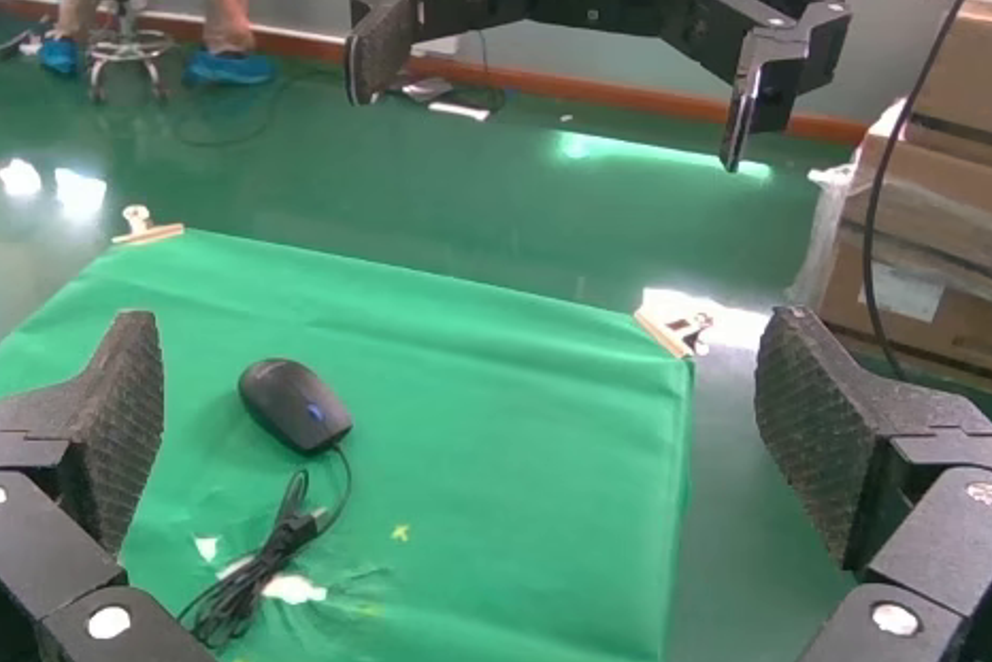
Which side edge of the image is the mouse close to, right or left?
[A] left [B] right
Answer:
[A]
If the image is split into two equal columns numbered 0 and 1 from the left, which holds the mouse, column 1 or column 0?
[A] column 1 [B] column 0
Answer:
[B]
